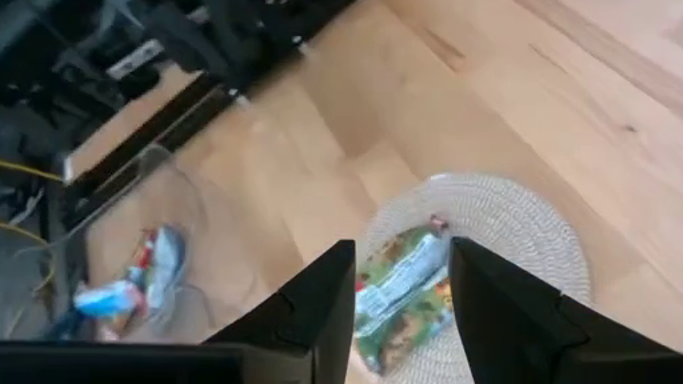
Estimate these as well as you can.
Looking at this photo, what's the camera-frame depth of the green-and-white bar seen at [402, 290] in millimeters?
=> 354 mm
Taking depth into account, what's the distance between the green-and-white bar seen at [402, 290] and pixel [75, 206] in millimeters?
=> 537 mm
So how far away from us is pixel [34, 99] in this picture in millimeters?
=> 840 mm
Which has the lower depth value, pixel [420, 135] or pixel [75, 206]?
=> pixel [420, 135]
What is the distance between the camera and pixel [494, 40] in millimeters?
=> 440 mm
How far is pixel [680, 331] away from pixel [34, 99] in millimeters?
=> 1034 mm
